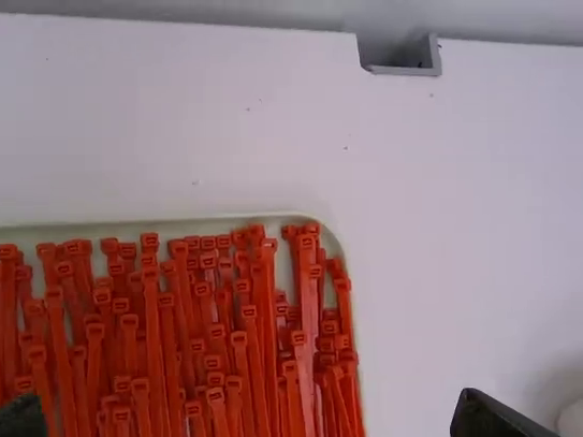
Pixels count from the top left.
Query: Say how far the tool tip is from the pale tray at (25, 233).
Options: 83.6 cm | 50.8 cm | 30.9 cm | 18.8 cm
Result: 18.8 cm
